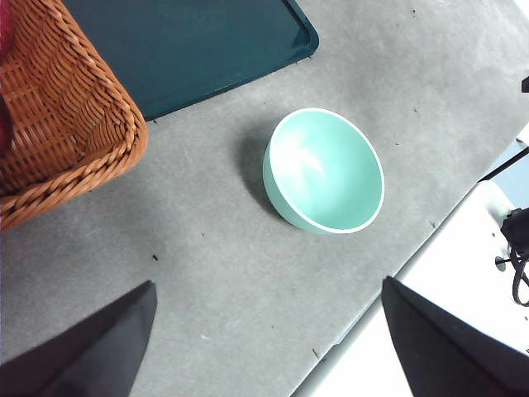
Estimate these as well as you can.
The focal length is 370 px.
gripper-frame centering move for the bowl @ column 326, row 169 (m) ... 0.06 right, then 0.04 down
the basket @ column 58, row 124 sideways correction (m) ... 0.16 left
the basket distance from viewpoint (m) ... 0.29
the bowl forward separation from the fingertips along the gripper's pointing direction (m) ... 0.28
